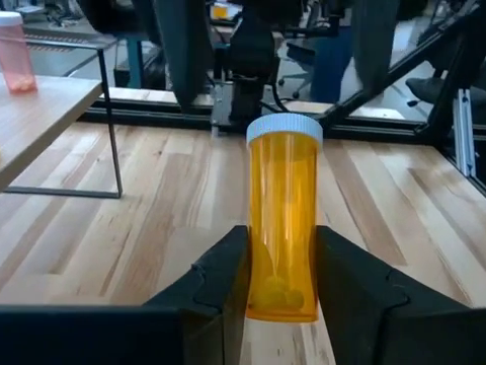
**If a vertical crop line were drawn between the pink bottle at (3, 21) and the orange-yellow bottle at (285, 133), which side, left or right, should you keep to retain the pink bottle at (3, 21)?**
Left

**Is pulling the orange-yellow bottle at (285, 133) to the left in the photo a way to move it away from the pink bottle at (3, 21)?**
No

